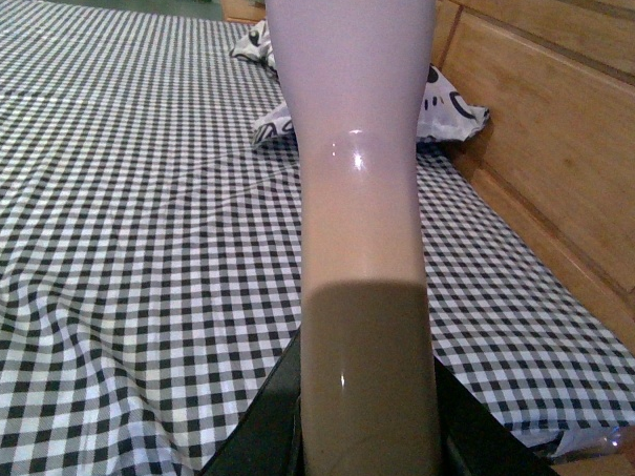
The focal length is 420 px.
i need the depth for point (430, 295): ~53 cm.
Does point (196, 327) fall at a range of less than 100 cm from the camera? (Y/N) Y.
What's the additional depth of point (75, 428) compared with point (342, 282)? ~25 cm.
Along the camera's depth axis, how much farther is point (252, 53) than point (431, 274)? ~59 cm.
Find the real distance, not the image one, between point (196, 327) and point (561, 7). ~70 cm.
